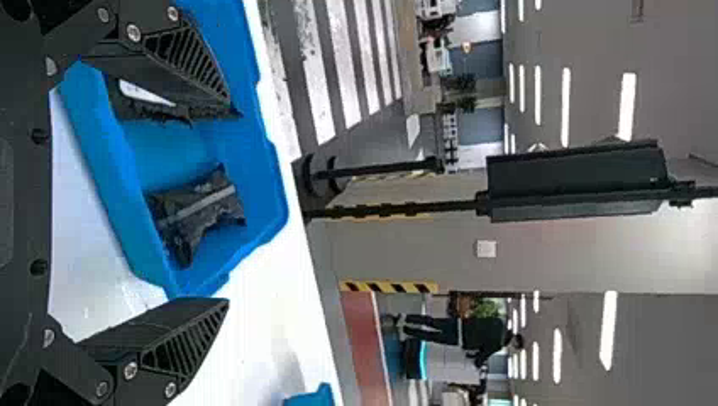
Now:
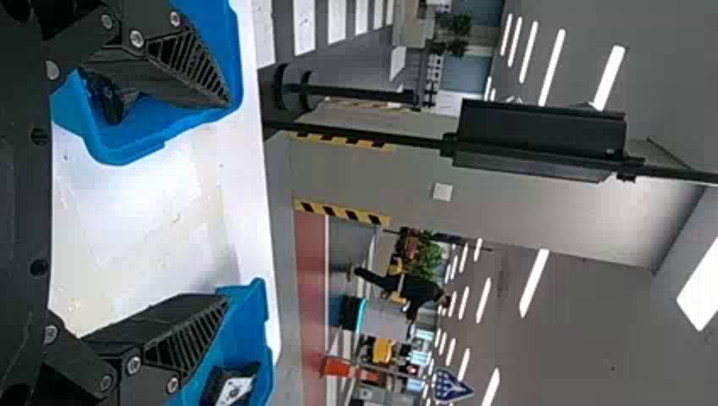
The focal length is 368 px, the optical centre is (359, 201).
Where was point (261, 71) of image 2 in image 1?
[293, 165]
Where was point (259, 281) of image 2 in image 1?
[326, 386]
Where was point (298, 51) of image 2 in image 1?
[321, 141]
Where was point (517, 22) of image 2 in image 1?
[519, 70]
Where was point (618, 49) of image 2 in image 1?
[629, 76]
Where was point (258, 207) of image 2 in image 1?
[311, 306]
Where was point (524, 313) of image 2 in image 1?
[608, 366]
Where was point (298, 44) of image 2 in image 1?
[320, 135]
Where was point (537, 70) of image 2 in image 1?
[551, 110]
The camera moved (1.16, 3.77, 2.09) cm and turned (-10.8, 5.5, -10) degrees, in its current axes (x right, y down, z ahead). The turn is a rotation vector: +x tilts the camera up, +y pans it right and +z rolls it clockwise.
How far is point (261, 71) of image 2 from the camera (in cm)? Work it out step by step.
Match in image 1: (293, 165)
Lens distortion: small
With the camera's turn undone = (293, 165) rotated by (10.8, -5.5, 10) degrees = (266, 76)
Disparity in x = 266 - 261 = 5 px, too small to triangulate
Depth by eye ≈ 219.4 cm
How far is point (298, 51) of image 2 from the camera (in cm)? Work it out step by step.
Match in image 1: (321, 141)
Lens distortion: small
With the camera's turn undone = (321, 141) rotated by (10.8, -5.5, 10) degrees = (300, 56)
Disparity in y = 56 - 51 = 5 px, too small to triangulate
Depth by eye ≈ 264.5 cm
